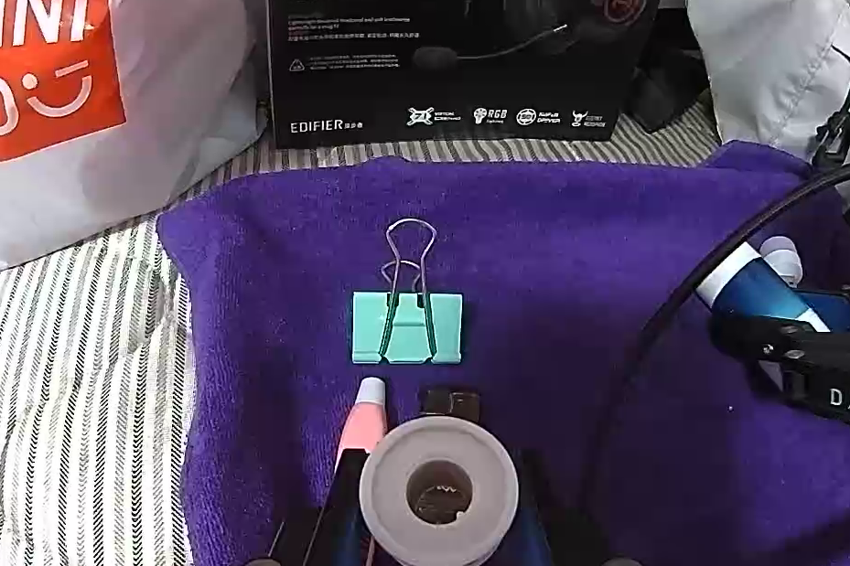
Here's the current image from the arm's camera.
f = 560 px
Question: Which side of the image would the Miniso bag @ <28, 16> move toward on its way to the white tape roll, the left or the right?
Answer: Right

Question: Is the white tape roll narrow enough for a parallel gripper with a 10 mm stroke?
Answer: No

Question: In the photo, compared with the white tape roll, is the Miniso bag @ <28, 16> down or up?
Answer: Up

